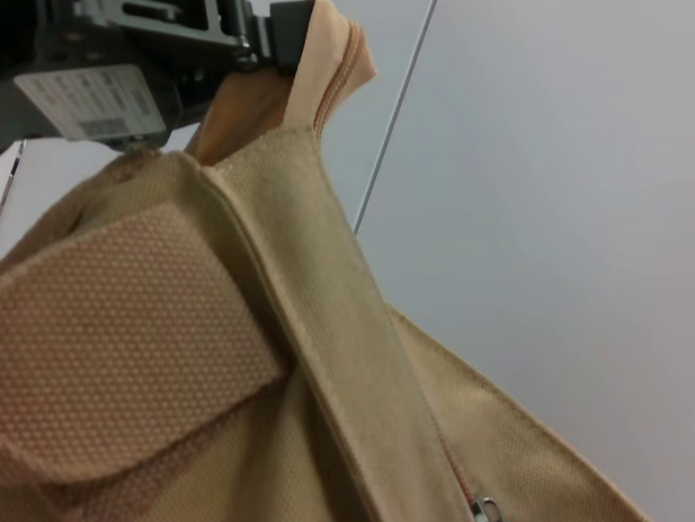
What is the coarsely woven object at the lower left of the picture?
A wide tan fabric strap

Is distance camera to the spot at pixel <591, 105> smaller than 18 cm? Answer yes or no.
No

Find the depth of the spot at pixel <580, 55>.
44.5 cm

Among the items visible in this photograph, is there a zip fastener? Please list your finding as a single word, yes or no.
Yes

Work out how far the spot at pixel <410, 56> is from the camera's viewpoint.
49.1 cm

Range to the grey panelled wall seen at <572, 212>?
42.9 cm

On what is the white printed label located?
On the dark mechanical device

